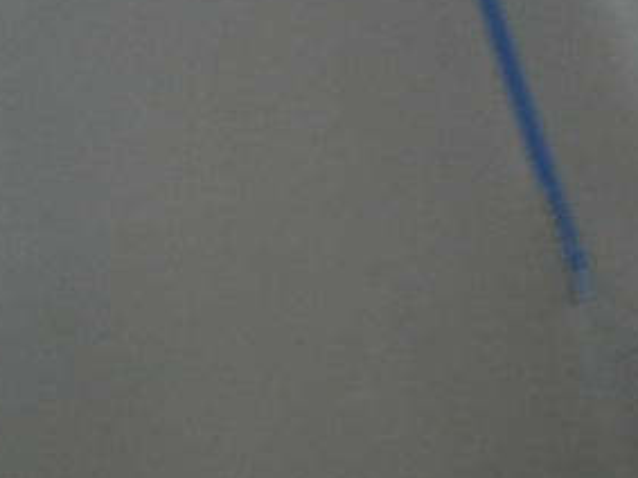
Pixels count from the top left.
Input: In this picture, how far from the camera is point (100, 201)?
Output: Its depth is about 52.6 centimeters.
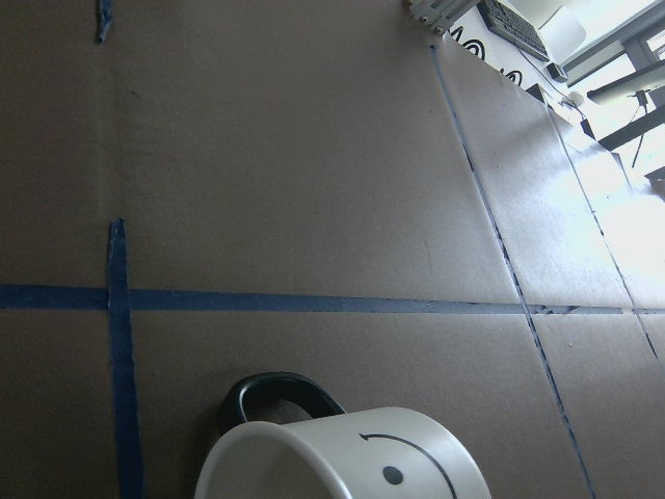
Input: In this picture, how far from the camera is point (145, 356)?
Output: Its depth is about 21.0 centimeters.
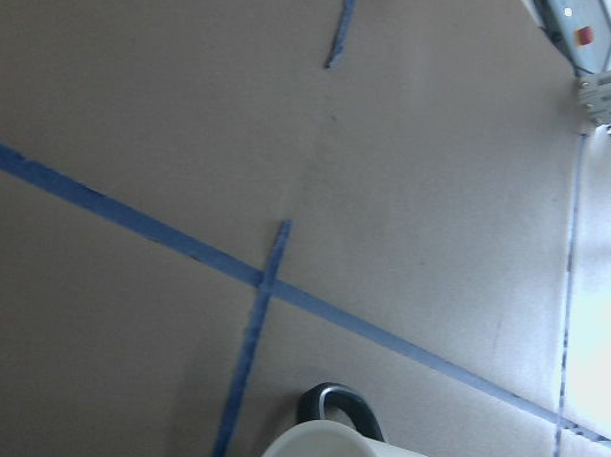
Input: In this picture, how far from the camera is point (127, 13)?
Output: Its depth is about 25.6 centimeters.
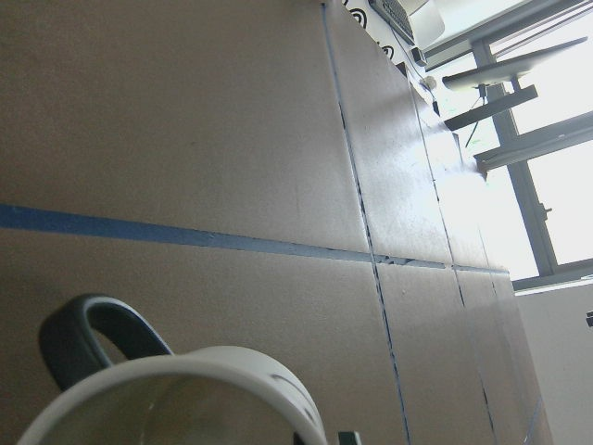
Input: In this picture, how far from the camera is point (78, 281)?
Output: Its depth is about 19.3 centimeters.
